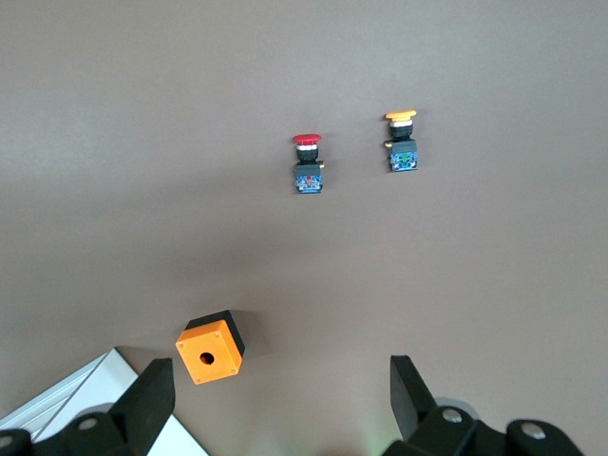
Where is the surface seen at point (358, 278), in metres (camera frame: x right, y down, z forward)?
(0.080, 0.075, 0.563)

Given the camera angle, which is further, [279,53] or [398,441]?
[279,53]

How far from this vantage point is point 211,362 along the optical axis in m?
0.549

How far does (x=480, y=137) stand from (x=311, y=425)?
0.543 metres

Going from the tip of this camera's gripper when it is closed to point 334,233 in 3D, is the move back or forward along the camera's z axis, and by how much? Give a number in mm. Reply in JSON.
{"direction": "forward", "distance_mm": 380}

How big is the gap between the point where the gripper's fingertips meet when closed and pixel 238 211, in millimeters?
394

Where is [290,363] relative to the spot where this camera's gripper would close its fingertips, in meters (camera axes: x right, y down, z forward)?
(-0.016, 0.162, 0.445)

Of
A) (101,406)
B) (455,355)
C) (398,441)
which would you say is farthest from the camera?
(455,355)

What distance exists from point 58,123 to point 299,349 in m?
0.489

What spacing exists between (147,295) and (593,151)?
2.243 ft

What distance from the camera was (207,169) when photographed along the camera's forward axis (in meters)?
0.522

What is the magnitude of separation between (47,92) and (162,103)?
0.525 ft

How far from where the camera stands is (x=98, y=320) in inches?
23.43

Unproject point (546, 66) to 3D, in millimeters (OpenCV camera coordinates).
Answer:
(311, -211, 471)

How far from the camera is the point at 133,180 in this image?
52.9cm

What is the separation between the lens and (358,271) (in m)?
0.559

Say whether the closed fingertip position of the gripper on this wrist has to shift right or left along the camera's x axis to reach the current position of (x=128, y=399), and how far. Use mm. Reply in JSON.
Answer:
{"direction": "left", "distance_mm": 46}

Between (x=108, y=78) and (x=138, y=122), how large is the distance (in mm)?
66

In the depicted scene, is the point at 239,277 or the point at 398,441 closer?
the point at 398,441

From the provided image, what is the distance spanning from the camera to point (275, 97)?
1.613ft

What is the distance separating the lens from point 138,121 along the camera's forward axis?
505mm

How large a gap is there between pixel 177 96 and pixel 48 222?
0.279 metres

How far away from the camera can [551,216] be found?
52.6 cm

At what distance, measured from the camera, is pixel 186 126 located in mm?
506

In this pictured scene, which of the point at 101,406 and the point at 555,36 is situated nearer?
the point at 555,36

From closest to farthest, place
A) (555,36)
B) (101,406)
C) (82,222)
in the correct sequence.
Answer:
(555,36) < (101,406) < (82,222)

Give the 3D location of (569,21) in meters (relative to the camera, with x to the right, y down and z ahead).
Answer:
(0.328, -0.260, 0.455)
